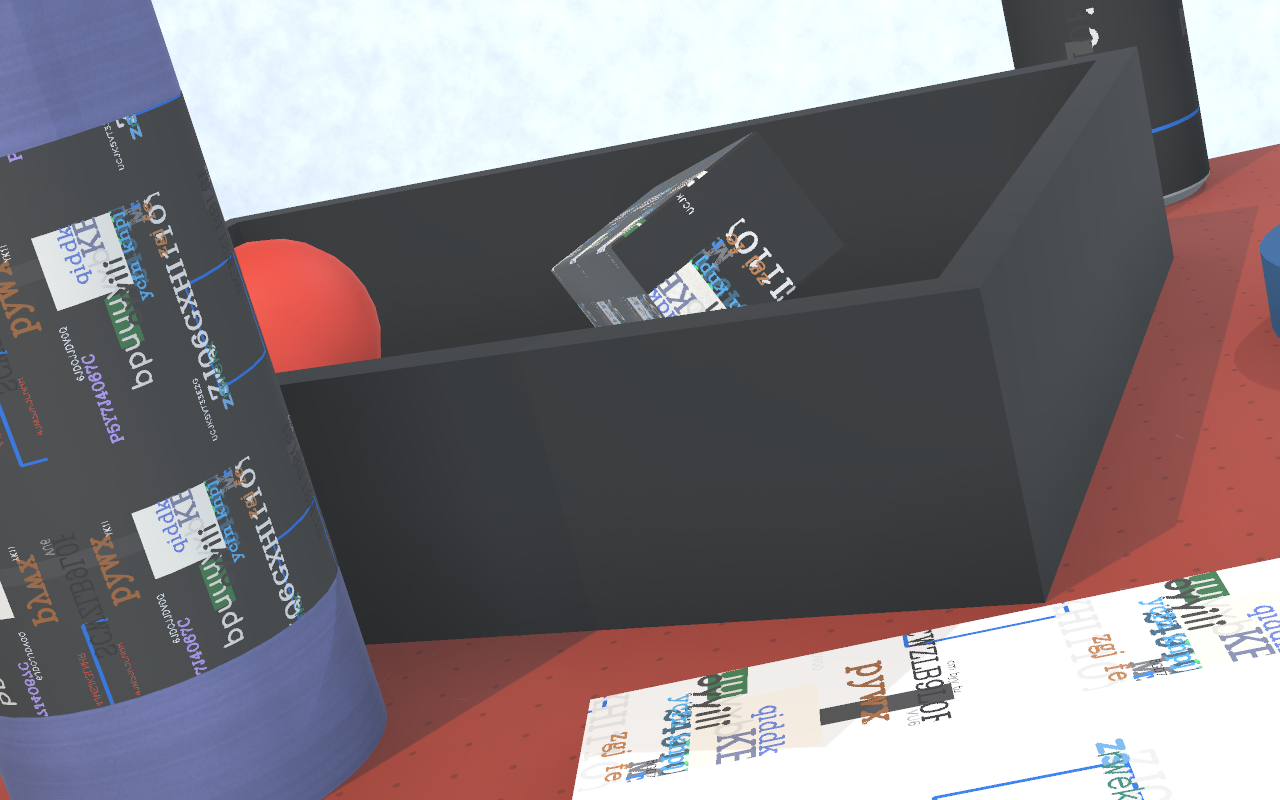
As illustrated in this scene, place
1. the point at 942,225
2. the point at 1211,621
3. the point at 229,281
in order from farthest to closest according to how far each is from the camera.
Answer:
1. the point at 942,225
2. the point at 229,281
3. the point at 1211,621

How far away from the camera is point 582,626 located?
455mm

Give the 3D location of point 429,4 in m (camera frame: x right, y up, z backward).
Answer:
(-0.384, 0.722, -3.301)

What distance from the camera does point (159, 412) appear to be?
374mm

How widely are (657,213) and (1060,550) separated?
13.3 cm

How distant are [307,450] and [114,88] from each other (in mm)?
128

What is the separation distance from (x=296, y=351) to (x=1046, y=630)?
346 mm

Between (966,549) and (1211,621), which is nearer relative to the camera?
(1211,621)

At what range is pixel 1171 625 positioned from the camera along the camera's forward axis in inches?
14.01

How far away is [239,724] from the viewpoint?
391 mm

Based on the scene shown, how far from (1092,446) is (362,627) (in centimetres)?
19.8

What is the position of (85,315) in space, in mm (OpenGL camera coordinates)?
(-111, 17, -363)

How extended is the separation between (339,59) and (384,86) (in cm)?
9.5

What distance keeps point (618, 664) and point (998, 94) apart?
0.922ft

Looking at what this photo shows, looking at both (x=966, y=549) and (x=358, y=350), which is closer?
(x=966, y=549)

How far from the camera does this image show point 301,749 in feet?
1.316

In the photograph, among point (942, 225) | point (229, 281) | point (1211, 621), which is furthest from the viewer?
point (942, 225)

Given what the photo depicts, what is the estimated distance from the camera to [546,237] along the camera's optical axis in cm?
70.3

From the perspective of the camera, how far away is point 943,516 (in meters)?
0.407

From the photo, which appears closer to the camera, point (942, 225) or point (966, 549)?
point (966, 549)

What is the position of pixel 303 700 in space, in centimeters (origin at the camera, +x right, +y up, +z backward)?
(-7.5, -6.7, -40.1)

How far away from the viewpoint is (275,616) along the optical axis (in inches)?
15.57

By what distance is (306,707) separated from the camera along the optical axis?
1.319 ft
